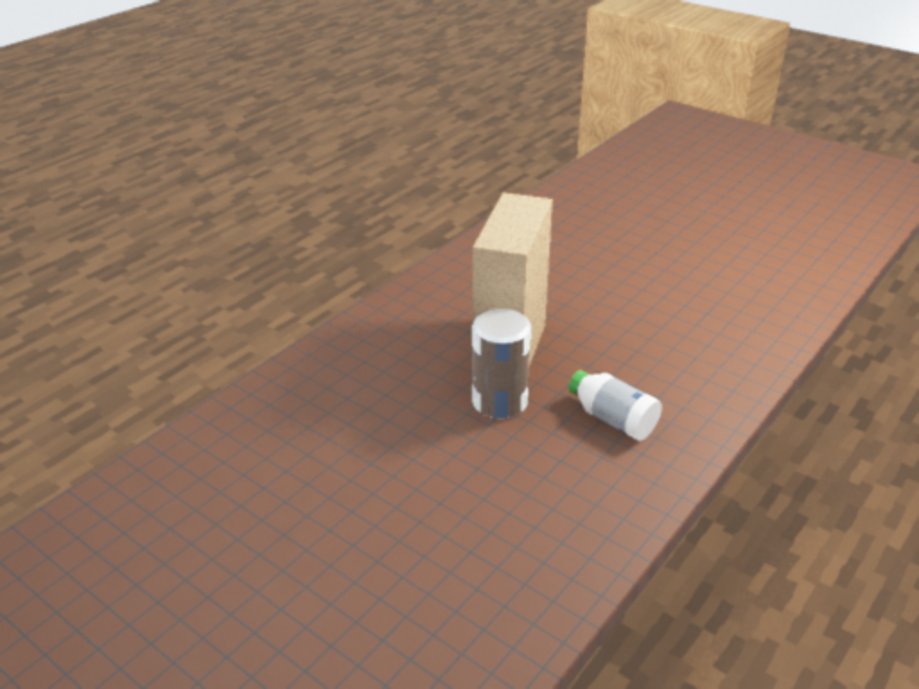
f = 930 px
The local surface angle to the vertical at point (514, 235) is 90 degrees.
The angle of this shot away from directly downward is 53 degrees.
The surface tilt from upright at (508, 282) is 0 degrees.
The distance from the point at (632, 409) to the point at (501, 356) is 6.4 in.
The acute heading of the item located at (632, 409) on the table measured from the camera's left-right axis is 43 degrees.
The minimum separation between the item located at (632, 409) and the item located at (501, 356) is 2.0 in.
